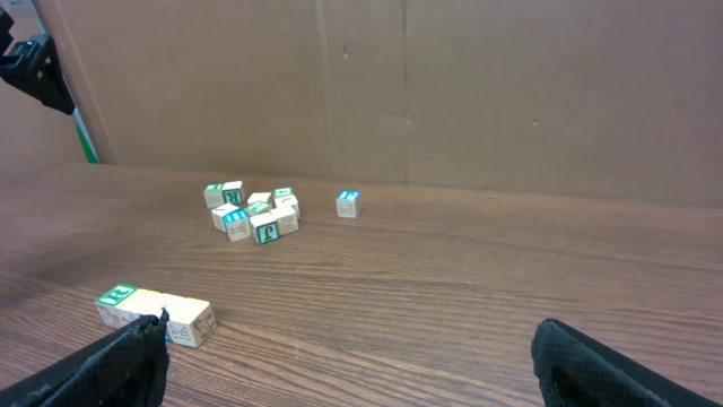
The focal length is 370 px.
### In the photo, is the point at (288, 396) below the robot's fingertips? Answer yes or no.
yes

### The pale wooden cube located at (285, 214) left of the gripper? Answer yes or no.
yes

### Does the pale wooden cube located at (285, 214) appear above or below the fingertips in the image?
above

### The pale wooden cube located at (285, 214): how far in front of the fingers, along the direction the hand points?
around 386 millimeters

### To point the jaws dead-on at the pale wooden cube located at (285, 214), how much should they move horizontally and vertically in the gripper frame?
left by 105 millimeters / down by 157 millimeters

